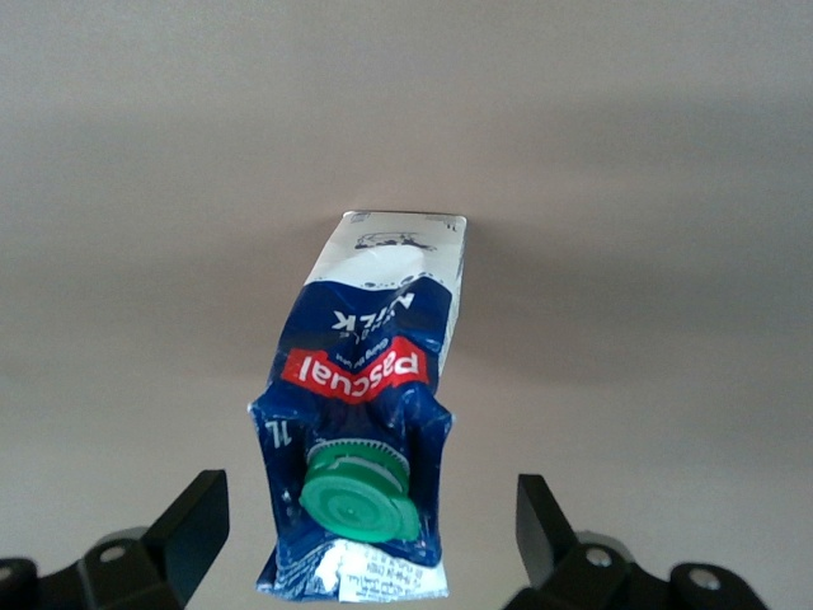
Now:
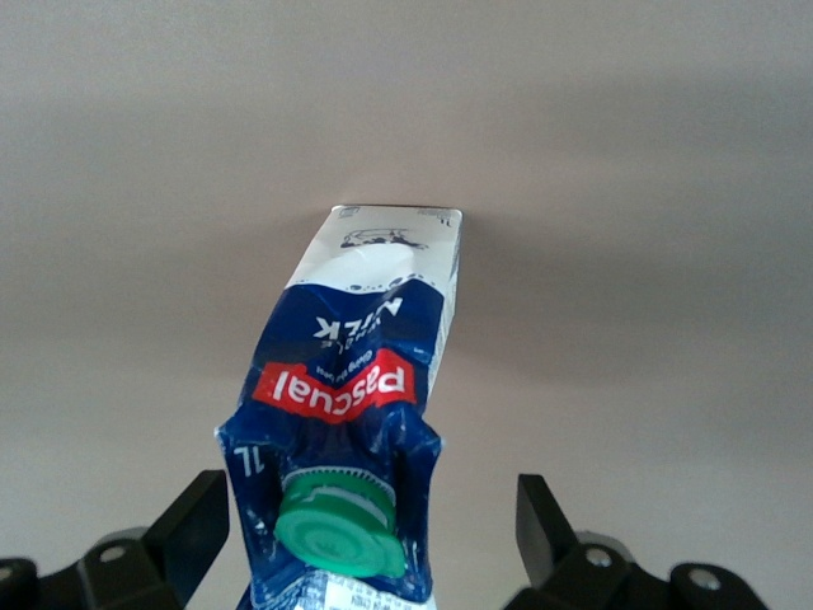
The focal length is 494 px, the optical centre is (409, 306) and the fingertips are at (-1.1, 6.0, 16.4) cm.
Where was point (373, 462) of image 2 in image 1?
[390, 436]
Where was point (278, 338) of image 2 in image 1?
[300, 328]
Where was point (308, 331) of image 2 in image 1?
[326, 322]
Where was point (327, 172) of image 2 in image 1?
[339, 180]
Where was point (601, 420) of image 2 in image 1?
[599, 420]
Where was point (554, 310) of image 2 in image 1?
[554, 313]
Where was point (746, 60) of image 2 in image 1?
[733, 80]
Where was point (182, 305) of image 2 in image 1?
[197, 305]
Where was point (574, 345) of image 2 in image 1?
[573, 346]
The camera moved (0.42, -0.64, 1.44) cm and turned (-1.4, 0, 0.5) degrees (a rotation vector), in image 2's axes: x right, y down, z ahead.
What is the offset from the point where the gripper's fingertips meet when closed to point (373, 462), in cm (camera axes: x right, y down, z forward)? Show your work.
In image 1: (390, 436)
Lens distortion: small
Corrected for the turn = (390, 436) rotated by (1.4, 0, -0.5) degrees = (391, 423)
Parallax in y = 423 - 462 = -39 px
Pixels from centre = 423 - 306 = 117 px
Depth = (focal length * move down - pixels from centre * move ahead) / parallax = (494 * (-0.64) - 117 * 1.44) / (-39) = (-316.16 - 168.48) / (-39) = -484.64 / (-39) = 12.4 cm
Right of the camera = (x - centre x) * depth / focal length = (373 - 409) * 12.4 / 494 = -0.9 cm
Down from the camera = (y - centre y) * depth / focal length = (462 - 306) * 12.4 / 494 = 3.9 cm
From the fingertips = (right, down, depth) - fingertips = (-0.9, 3.9, 12.4) - (-1.1, 6.0, 16.4) = (0.2, -2.1, -4.0) cm
Would the fingertips close on that exact spot? no
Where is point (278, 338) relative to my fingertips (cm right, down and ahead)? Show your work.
In image 1: (300, 328)
Lens distortion: small
Corrected for the turn = (300, 328) rotated by (1.4, 0, -0.5) degrees = (300, 317)
Parallax in x = 300 - 278 = 22 px
Pixels from centre = 300 - 409 = -109 px
Depth = (focal length * move right - pixels from centre * move ahead) / parallax = (494 * 0.42 - (-109) * 1.44) / 22 = (207.48 - (-156.96)) / 22 = 364.44 / 22 = 16.6 cm
Right of the camera = (x - centre x) * depth / focal length = (278 - 409) * 16.6 / 494 = -4.4 cm
Down from the camera = (y - centre y) * depth / focal length = (338 - 306) * 16.6 / 494 = 1.1 cm
From the fingertips = (right, down, depth) - fingertips = (-4.4, 1.1, 16.6) - (-1.1, 6.0, 16.4) = (-3.3, -4.9, 0.2) cm
Would the fingertips close on that exact spot? no
